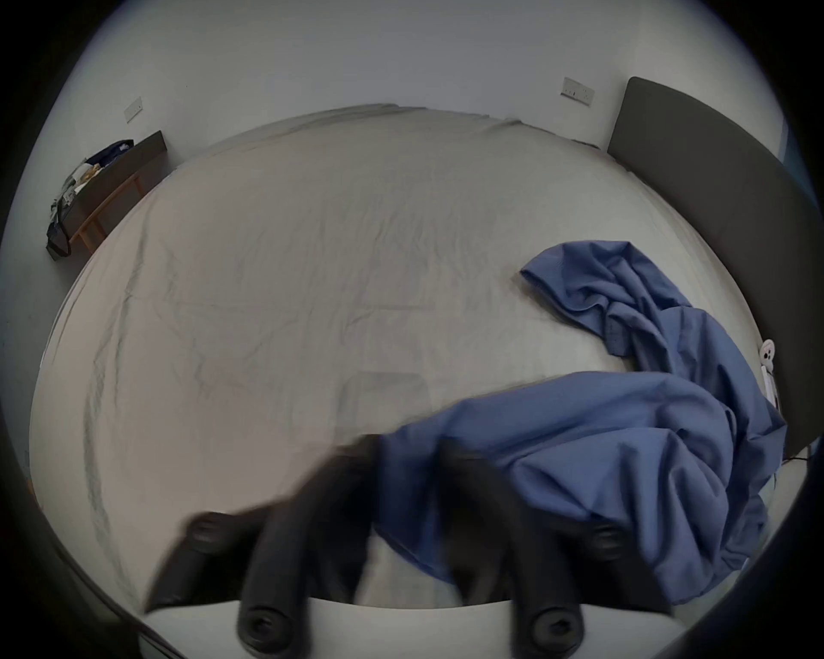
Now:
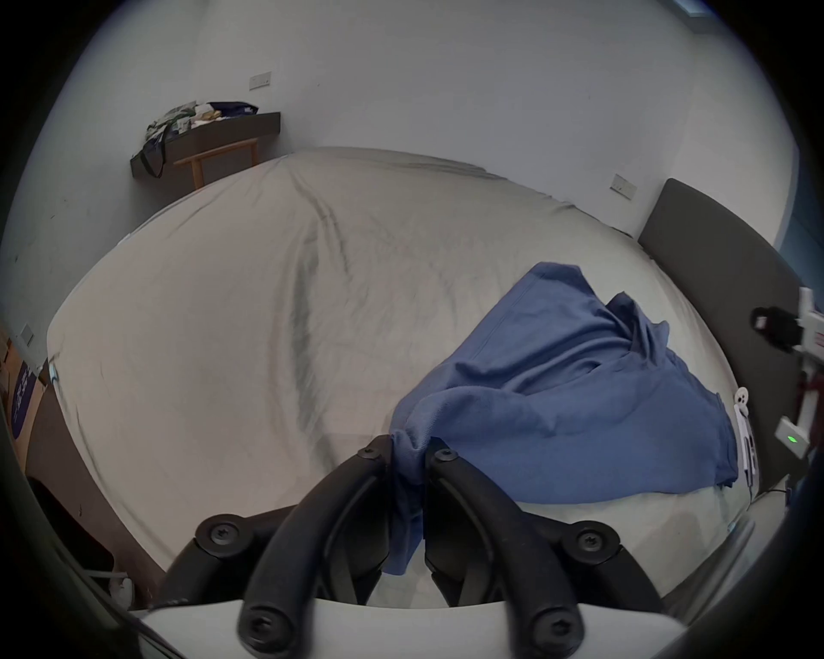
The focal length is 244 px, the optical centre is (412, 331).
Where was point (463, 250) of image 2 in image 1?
[260, 270]
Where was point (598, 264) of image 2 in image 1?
[565, 193]
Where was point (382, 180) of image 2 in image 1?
[230, 171]
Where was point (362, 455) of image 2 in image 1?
on the gripper
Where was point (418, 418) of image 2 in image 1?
moved
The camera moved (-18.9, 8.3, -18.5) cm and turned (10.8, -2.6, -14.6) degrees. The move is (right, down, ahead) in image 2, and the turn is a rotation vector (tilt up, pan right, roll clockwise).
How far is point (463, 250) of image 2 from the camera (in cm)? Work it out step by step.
Match in image 1: (260, 270)
Lens distortion: too large to triangulate
Estimated depth: about 37.6 cm
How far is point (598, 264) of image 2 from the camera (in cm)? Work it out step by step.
Match in image 1: (565, 193)
Lens distortion: too large to triangulate
Estimated depth: about 49.3 cm
